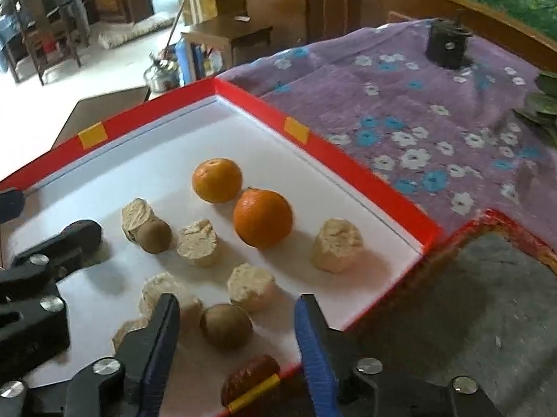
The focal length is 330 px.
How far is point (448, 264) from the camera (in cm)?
17.8
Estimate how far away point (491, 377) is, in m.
0.128
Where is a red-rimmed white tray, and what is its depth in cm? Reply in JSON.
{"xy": [363, 172], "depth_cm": 20.4}
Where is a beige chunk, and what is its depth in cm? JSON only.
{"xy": [252, 286], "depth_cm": 16.8}
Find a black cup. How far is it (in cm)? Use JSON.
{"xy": [448, 46], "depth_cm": 33.5}
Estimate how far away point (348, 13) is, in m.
1.185
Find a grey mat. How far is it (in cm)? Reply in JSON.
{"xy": [496, 321], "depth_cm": 14.7}
